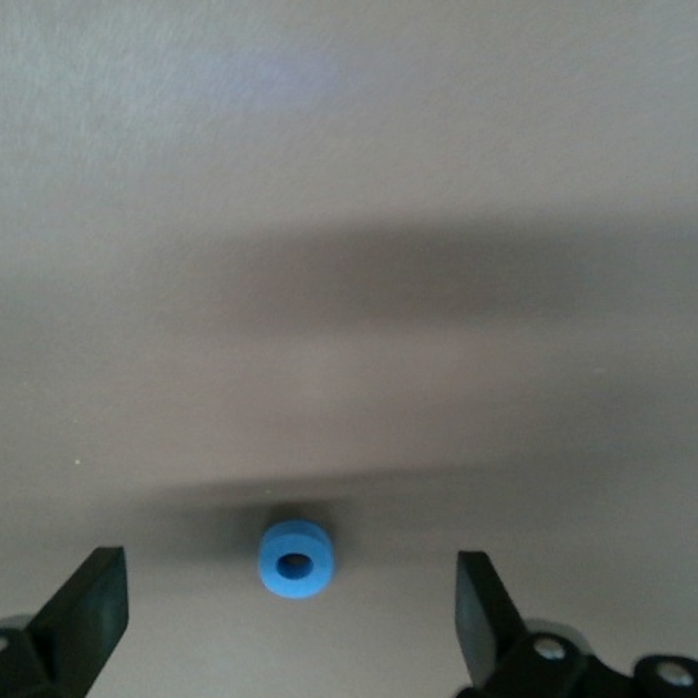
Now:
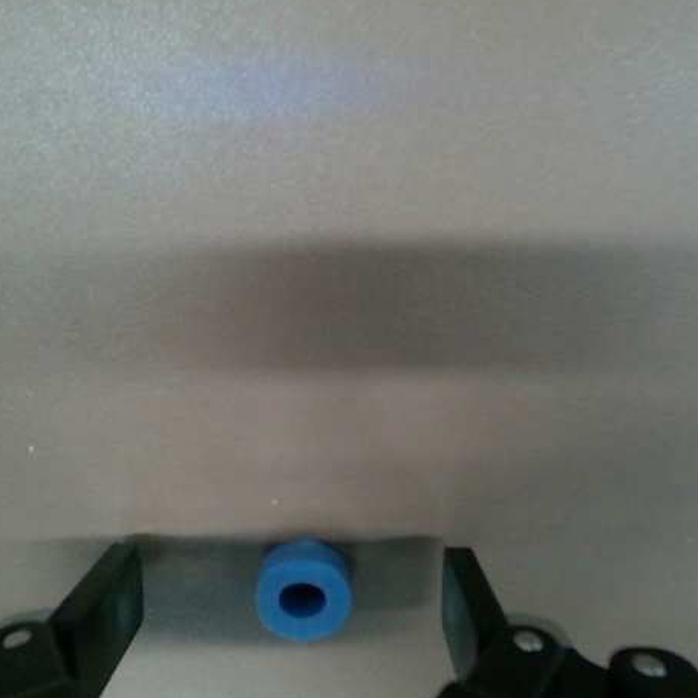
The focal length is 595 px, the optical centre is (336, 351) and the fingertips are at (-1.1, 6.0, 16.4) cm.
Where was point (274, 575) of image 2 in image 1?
[271, 547]
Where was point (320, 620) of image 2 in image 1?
[310, 581]
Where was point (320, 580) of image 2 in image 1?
[309, 551]
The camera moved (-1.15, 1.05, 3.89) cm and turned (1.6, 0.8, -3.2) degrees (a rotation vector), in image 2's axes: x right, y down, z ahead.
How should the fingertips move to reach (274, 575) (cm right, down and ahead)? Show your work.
Match in image 1: (271, 547)
Lens distortion: small
With the camera's turn undone = (271, 547) rotated by (-1.6, -0.8, 3.2) degrees = (250, 562)
Shift in x = 250 − 274 = -24 px
Pixels from centre = 250 − 336 = -86 px
Depth = (focal length × move right − pixels from centre × move ahead) ÷ shift = (595 × (-1.15) − (-86) × 3.89) ÷ (-24) = (-684.25 − (-334.54)) ÷ (-24) = -349.71 ÷ (-24) = 14.6 cm
Right of the camera = (x − centre x) × depth ÷ focal length = (274 − 336) × 14.6 ÷ 595 = -1.5 cm
Down from the camera = (y − centre y) × depth ÷ focal length = (575 − 351) × 14.6 ÷ 595 = 5.5 cm
Offset = (right, down, depth) − fingertips = (-1.5, 5.5, 14.6) − (-1.1, 6.0, 16.4) = (-0.4, -0.5, -1.8) cm
Between the fingers? yes
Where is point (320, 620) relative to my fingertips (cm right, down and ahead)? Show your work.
Match in image 1: (310, 581)
Lens distortion: small
With the camera's turn undone = (310, 581) rotated by (-1.6, -0.8, 3.2) degrees = (288, 598)
Shift in x = 288 − 320 = -32 px
Pixels from centre = 288 − 336 = -48 px
Depth = (focal length × move right − pixels from centre × move ahead) ÷ shift = (595 × (-1.15) − (-48) × 3.89) ÷ (-32) = (-684.25 − (-186.72)) ÷ (-32) = -497.53 ÷ (-32) = 15.5 cm
Right of the camera = (x − centre x) × depth ÷ focal length = (320 − 336) × 15.5 ÷ 595 = -0.4 cm
Down from the camera = (y − centre y) × depth ÷ focal length = (620 − 351) × 15.5 ÷ 595 = 7.0 cm
Offset = (right, down, depth) − fingertips = (-0.4, 7.0, 15.5) − (-1.1, 6.0, 16.4) = (0.7, 1.0, -0.9) cm
Between the fingers? maybe
